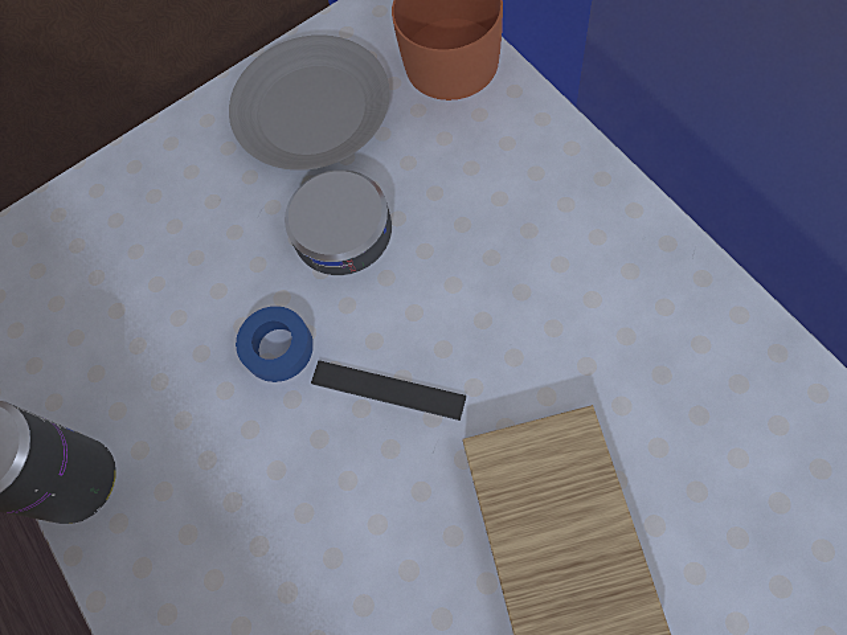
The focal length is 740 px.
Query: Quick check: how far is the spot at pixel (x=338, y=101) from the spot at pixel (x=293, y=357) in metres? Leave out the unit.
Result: 0.25
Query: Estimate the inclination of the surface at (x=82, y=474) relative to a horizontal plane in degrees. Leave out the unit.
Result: 90
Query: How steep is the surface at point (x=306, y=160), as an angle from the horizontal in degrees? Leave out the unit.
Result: 29
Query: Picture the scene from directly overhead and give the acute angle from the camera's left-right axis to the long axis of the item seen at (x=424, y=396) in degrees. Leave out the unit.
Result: 15
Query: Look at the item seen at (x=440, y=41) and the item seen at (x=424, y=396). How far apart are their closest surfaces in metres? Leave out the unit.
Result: 0.26
